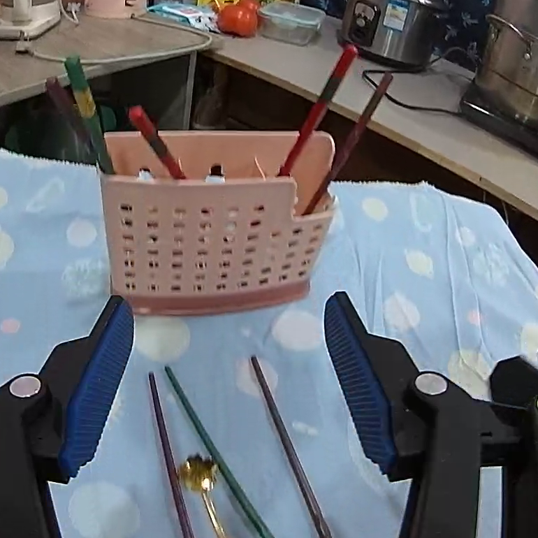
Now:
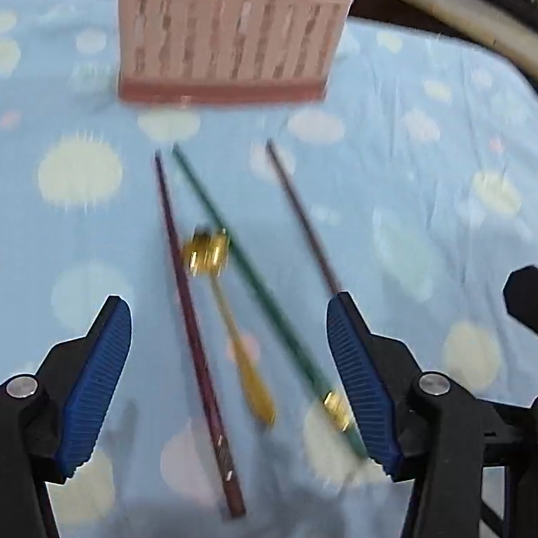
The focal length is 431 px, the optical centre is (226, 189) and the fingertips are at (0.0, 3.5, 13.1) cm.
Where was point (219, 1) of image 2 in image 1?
[203, 235]
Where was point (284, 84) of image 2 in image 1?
[269, 289]
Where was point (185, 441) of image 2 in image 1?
out of view
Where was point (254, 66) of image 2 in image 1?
[239, 281]
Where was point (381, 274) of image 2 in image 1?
[352, 480]
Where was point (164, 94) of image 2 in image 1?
[155, 306]
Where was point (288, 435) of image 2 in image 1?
out of view
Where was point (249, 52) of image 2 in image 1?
[234, 271]
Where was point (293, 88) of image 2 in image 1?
[278, 291]
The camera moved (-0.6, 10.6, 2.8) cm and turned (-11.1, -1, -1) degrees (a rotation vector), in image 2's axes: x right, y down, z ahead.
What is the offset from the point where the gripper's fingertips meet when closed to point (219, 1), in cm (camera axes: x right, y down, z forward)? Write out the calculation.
Same point in image 1: (203, 235)
Lens distortion: too large to triangulate
Depth ≈ 28.8 cm
Right of the camera ≈ -0.5 cm
Down from the camera ≈ -13.5 cm
From the fingertips = (right, down, depth) - fingertips = (-0.5, -13.5, 28.8) - (0.0, 3.5, 13.1) = (-0.5, -17.0, 15.7) cm
Between the fingers? no
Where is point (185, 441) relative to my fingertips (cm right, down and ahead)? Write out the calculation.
Same point in image 1: out of view, so can't triangulate
Depth ≈ 17.9 cm
Right of the camera ≈ -2.0 cm
Down from the camera ≈ 12.0 cm
From the fingertips = (right, down, depth) - fingertips = (-2.0, 12.0, 17.9) - (0.0, 3.5, 13.1) = (-2.0, 8.5, 4.8) cm
Between the fingers? no
